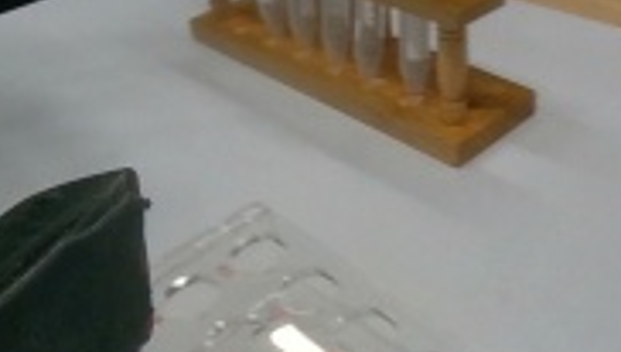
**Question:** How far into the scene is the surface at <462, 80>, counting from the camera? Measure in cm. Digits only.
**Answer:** 36.2

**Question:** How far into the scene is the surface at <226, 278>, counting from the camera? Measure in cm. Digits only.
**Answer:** 22.8

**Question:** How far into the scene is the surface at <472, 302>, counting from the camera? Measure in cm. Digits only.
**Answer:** 29.7

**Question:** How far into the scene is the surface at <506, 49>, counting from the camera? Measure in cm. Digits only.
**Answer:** 46.2

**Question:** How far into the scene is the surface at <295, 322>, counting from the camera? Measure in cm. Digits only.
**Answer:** 21.0

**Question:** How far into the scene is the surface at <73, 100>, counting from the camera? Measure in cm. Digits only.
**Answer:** 47.7

